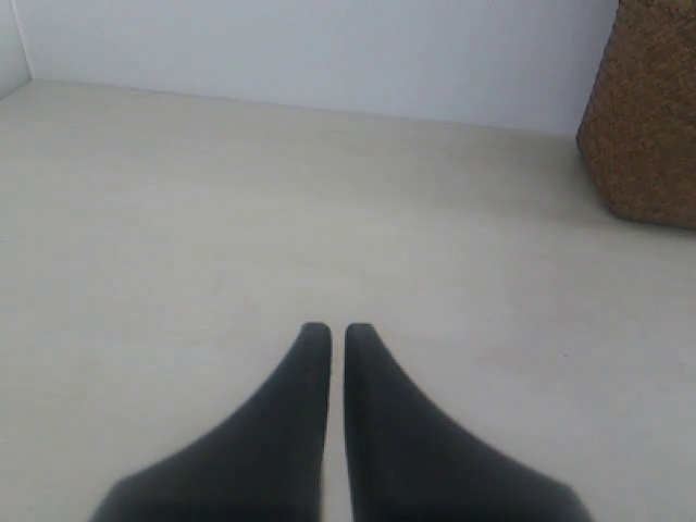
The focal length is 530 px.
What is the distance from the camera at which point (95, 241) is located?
0.43 meters

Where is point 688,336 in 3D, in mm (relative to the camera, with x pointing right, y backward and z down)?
(243, -384, 71)

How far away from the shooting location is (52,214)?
45.4cm

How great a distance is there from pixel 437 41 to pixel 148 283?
1.361 ft

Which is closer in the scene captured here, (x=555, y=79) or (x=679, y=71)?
(x=679, y=71)

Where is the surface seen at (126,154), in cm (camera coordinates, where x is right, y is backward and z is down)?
(-22.2, -54.5, -8.3)

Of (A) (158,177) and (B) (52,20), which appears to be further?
(B) (52,20)

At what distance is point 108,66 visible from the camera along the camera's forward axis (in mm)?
679

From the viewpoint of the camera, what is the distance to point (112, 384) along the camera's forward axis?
319 mm

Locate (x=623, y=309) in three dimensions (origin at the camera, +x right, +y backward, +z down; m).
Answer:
(0.207, -0.402, 0.054)

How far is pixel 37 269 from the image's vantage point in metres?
0.40

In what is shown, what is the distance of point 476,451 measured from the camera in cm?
7.3

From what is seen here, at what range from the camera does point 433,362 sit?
13.66 inches

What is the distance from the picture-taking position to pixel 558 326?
38.1 centimetres

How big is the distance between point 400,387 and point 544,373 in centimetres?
28.5

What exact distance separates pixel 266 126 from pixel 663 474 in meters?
0.49

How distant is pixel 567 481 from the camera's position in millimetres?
288

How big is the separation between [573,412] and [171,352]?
24.9 centimetres

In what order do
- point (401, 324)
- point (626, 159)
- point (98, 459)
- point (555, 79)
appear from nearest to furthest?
1. point (98, 459)
2. point (401, 324)
3. point (626, 159)
4. point (555, 79)

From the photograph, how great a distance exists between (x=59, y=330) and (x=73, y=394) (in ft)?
0.19

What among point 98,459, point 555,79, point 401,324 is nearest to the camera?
point 98,459

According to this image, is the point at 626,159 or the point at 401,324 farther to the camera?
the point at 626,159

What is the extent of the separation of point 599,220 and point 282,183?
0.980 feet
